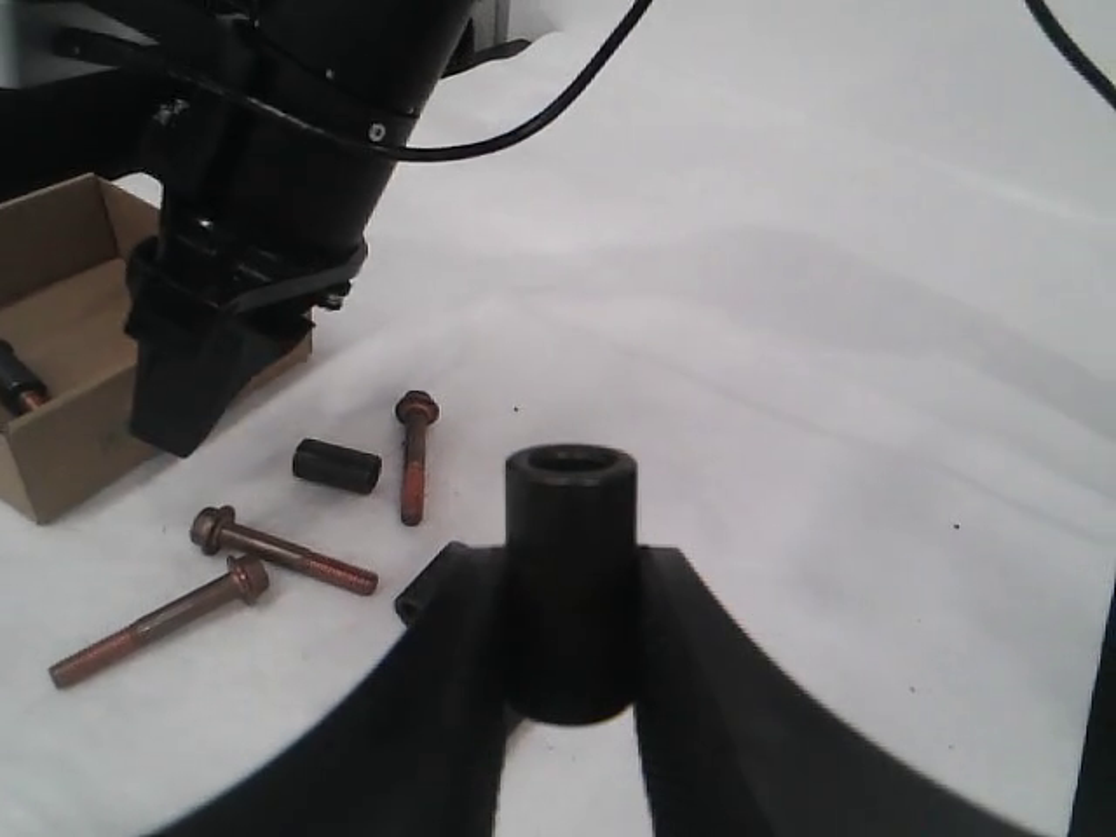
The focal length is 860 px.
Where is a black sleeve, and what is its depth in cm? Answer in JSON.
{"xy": [572, 517], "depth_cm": 10.5}
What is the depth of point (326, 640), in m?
0.32
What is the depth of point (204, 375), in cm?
27.0
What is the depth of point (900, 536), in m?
0.39
